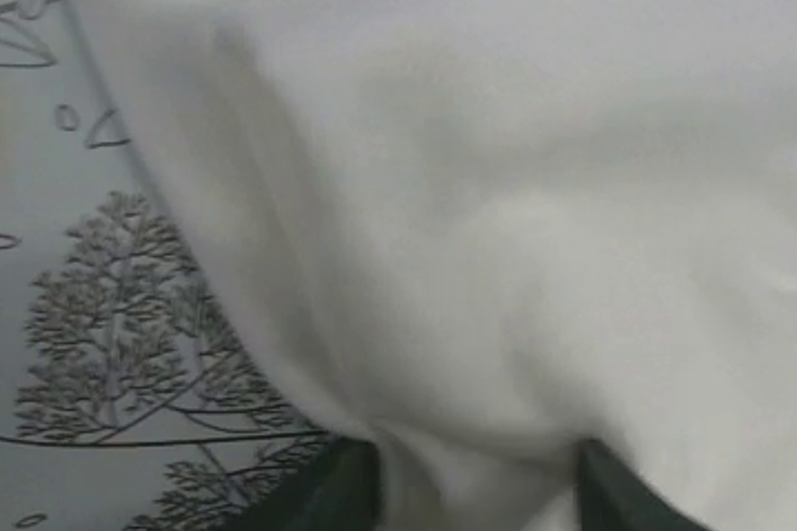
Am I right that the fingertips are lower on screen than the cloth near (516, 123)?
Yes.

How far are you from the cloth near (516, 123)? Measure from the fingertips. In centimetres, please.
Around 6.1 centimetres to the cloth near (516, 123).

